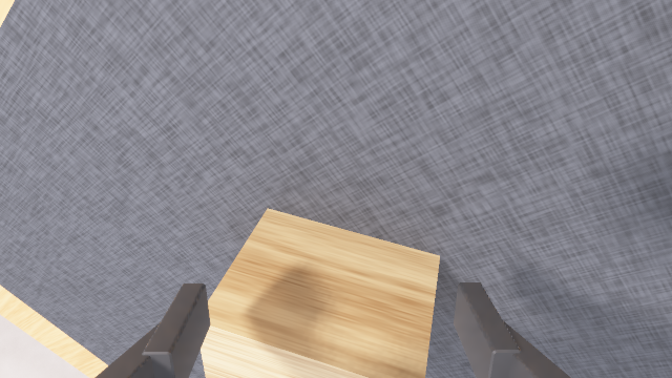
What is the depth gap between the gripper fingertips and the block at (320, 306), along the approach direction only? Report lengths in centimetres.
It's 2.7 centimetres.

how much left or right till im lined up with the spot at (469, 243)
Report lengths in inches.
Around 2.6 inches to the right.

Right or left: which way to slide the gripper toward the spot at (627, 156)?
The answer is right.

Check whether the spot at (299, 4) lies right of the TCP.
No.

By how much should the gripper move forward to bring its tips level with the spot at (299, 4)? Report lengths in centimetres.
Still 4.6 centimetres.

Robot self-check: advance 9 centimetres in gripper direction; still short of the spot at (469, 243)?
No.

